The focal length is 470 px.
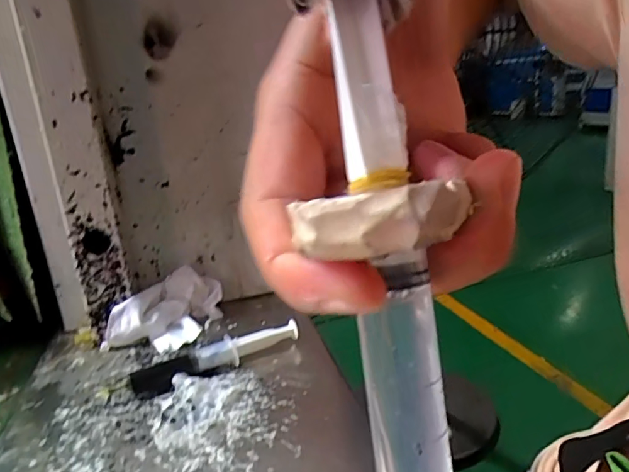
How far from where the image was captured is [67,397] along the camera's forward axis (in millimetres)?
356

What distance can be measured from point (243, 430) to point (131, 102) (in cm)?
29.0

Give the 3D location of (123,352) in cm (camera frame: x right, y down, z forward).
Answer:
(-16.5, 10.0, 41.2)

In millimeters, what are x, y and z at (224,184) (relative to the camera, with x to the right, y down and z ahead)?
(-86, -50, 455)

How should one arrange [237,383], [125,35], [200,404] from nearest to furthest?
[200,404] → [237,383] → [125,35]

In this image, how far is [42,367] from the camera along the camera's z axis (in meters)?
0.399

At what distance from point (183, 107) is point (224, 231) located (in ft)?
0.402

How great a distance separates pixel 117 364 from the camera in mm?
395

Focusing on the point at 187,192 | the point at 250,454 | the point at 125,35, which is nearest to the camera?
the point at 250,454

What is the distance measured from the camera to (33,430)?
325 millimetres

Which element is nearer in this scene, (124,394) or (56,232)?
(124,394)

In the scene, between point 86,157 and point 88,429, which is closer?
point 88,429

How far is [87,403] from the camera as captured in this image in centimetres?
34.4

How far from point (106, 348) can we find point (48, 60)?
24.0 cm

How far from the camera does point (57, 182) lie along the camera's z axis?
38.3 centimetres

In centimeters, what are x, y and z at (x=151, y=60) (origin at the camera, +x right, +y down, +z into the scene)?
(-14.1, -15.2, 40.6)

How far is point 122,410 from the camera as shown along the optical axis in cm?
33.4

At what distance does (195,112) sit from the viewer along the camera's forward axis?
428 mm

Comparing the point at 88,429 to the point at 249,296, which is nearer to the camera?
the point at 88,429

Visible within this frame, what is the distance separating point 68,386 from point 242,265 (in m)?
0.183

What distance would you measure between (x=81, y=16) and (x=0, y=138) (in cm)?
12.6

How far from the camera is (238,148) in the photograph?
449 millimetres

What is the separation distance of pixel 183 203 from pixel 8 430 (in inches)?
8.72
